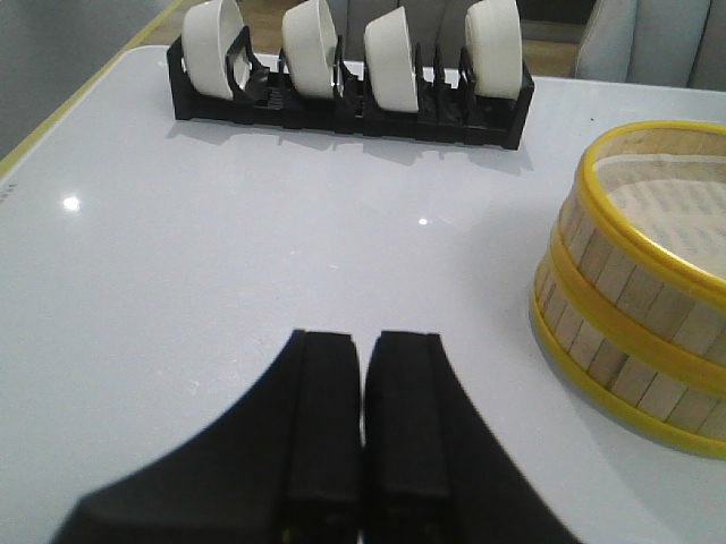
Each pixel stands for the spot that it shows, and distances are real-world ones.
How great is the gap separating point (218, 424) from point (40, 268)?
1.406 ft

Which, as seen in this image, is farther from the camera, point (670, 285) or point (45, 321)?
point (45, 321)

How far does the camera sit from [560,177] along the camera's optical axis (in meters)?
0.611

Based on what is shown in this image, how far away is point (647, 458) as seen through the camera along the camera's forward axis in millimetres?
353

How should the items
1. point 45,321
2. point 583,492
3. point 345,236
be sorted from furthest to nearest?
point 345,236, point 45,321, point 583,492

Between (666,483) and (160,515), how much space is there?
364 mm

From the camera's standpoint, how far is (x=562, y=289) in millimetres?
386

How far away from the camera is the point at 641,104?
2.542 ft

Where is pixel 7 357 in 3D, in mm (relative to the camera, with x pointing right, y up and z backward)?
(-239, -74, -375)

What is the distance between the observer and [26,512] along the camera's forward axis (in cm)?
30.0

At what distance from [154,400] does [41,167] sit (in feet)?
1.042

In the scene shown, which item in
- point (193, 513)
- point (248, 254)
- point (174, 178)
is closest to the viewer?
point (193, 513)

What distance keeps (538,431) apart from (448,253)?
18.0 cm

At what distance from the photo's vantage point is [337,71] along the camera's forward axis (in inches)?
25.91

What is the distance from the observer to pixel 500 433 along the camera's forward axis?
0.359m

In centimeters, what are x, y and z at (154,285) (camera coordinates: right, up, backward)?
(-16.3, -3.0, -43.6)

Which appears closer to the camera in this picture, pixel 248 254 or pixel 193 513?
pixel 193 513

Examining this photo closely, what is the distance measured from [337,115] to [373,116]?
0.137ft

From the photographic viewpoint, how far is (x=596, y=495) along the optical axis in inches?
13.06

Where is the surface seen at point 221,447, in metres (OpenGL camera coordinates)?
(-0.020, -0.028, -0.078)

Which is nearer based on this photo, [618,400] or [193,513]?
[193,513]

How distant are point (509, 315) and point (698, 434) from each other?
0.145m

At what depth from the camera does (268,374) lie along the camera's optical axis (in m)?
0.099
